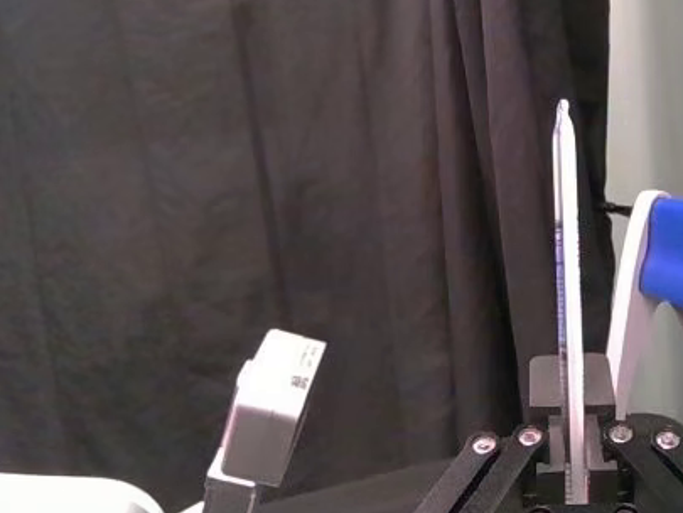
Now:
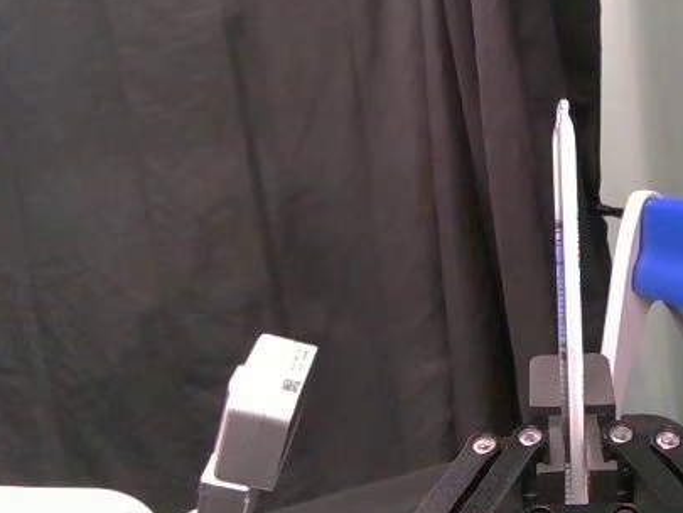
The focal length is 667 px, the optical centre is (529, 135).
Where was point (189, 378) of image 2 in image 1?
[193, 366]
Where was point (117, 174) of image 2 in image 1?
[123, 162]
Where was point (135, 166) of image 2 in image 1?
[141, 154]
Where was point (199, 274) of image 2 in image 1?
[203, 263]
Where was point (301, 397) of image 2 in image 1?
[309, 393]
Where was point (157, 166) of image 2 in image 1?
[163, 155]
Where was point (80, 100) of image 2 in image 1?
[87, 87]
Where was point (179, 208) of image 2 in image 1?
[184, 197]
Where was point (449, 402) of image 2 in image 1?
[450, 396]
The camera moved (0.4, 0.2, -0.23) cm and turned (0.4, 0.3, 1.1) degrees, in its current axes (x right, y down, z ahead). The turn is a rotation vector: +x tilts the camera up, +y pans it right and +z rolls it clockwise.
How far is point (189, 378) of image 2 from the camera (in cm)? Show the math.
Same point in image 1: (193, 366)
Lens distortion: small
Corrected for the turn = (193, 366) rotated by (-0.4, -0.3, -1.1) degrees = (192, 378)
Parallax in x = 192 − 189 = 3 px, too small to triangulate
Depth by eye ≈ 109.1 cm
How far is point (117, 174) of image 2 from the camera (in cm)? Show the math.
Same point in image 1: (123, 162)
Lens distortion: small
Corrected for the turn = (123, 162) rotated by (-0.4, -0.3, -1.1) degrees = (119, 175)
Parallax in x = 119 − 117 = 2 px, too small to triangulate
Depth by eye ≈ 107.9 cm
